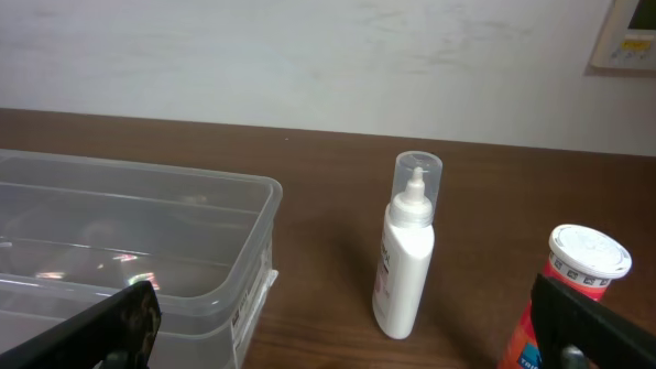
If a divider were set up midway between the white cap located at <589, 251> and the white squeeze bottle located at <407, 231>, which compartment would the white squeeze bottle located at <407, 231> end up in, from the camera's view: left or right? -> left
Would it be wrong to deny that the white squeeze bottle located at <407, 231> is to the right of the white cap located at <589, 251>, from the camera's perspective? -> no
